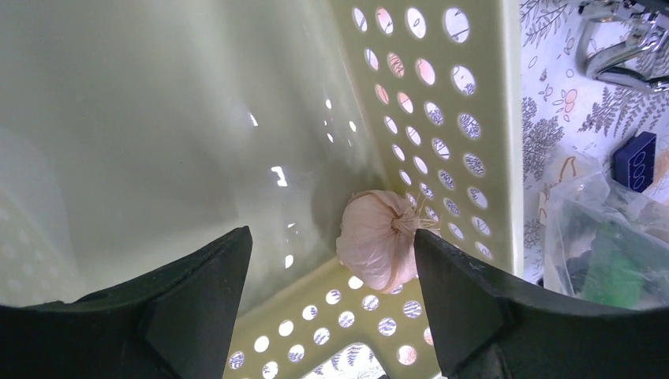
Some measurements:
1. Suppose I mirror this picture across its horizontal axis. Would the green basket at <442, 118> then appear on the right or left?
right
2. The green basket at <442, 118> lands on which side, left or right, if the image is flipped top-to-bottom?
right
